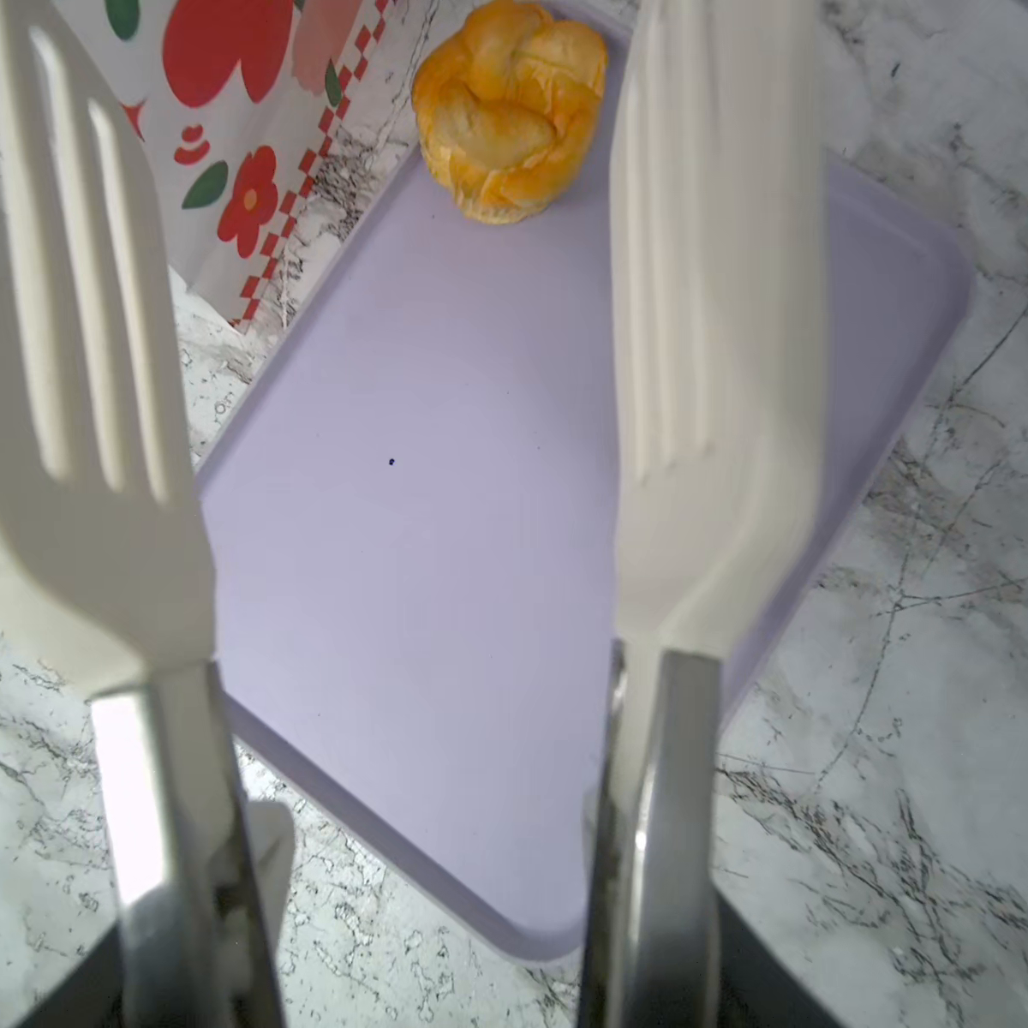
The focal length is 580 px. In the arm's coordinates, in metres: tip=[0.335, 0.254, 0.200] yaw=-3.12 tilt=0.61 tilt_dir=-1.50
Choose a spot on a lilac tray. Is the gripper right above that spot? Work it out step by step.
Lilac tray: pixel (409, 476)
Going straight down, the gripper lands at: (452, 669)
Gap right in the image ≈ -0.022 m
Gap up in the image ≈ 0.088 m
Image right, in the arm's axes = (cos(yaw), sin(yaw)) = (cos(-3.12), sin(-3.12)) = (-1.000, -0.022)
Image up, in the arm's axes = (-sin(yaw), cos(yaw)) = (0.022, -1.000)
Move = gap right × image right + gap up × image up = -0.022 × (-1.000, -0.022) + 0.088 × (0.022, -1.000) = (0.024, -0.088) m
Goal = tip + move = (0.335, 0.254) + (0.024, -0.088) = (0.359, 0.166) m
Distance to move = √(0.024² + (-0.088)²) = 0.091 m
Lined up (within 0.02 m)? 0.091 ≥ 0.02, so no
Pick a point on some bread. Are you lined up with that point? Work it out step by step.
Bread: pixel (512, 83)
Going straight down, the gripper lands at: (452, 669)
Gap right in the image ≈ 0.025 m
Gap up in the image ≈ 0.244 m
Image right, in the arm's axes = (cos(yaw), sin(yaw)) = (cos(-3.12), sin(-3.12)) = (-1.000, -0.022)
Image up, in the arm's axes = (-sin(yaw), cos(yaw)) = (0.022, -1.000)
Move = gap right × image right + gap up × image up = 0.025 × (-1.000, -0.022) + 0.244 × (0.022, -1.000) = (-0.020, -0.245) m
Goal = tip + move = (0.335, 0.254) + (-0.020, -0.245) = (0.315, 0.009) m
Distance to move = √((-0.020)² + (-0.245)²) = 0.246 m
Lined up (within 0.02 m)? 0.246 ≥ 0.02, so no
